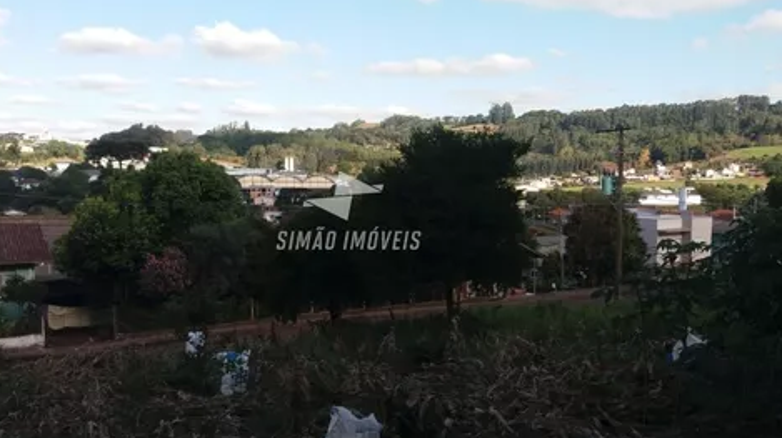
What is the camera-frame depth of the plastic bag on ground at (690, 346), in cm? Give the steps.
Edge pixels: (670, 359), (704, 338)
Actual span parallel to the image plane ≈ 23.1 cm
Apparent span = √((704 - 670)² + (359 - 338)²) = 40 px
Focal length ≈ 820 px
Distance from the camera = focal length · actual span / apparent span = 820 · 23.1 / 40 = 473.6 cm
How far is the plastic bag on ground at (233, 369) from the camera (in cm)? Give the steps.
Edge pixels: (231, 349), (231, 395)
Actual span parallel to the image plane ≈ 34.6 cm
Apparent span = 395 - 349 = 46 px
Distance from the camera = focal length · actual span / apparent span = 820 · 34.6 / 46 = 616.8 cm
